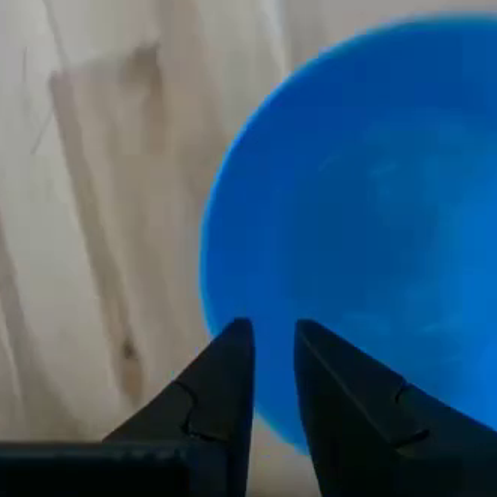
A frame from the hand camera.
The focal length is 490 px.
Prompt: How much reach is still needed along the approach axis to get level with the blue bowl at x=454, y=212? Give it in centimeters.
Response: 6.0 cm

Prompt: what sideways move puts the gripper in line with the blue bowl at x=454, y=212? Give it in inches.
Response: 2.6 in right

